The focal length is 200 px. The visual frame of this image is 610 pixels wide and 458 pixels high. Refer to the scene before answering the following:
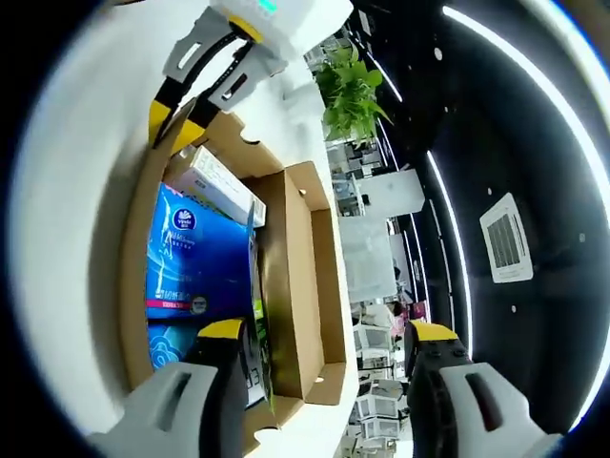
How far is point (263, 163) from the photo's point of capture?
23.9 cm

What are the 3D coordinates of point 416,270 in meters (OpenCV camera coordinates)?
(2.593, 0.983, 4.795)

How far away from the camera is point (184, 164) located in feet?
0.475

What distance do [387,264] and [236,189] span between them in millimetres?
964

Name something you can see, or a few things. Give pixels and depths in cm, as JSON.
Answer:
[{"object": "lid", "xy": [297, 277], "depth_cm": 24.4}]

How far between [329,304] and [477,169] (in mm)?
3256

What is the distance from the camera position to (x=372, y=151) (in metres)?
5.197

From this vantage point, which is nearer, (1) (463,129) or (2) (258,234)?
(2) (258,234)

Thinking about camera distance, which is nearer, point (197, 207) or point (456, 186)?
point (197, 207)

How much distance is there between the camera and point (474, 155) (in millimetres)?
2217

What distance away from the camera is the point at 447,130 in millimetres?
2713

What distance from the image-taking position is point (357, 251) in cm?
103.6

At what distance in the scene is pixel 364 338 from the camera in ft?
7.383

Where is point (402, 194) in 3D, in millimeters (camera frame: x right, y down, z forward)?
(2251, -1040, 4990)

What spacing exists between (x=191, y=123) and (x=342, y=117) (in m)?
0.568

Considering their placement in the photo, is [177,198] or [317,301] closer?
[177,198]

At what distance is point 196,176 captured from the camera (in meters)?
0.150

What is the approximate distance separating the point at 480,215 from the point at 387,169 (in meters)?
3.135
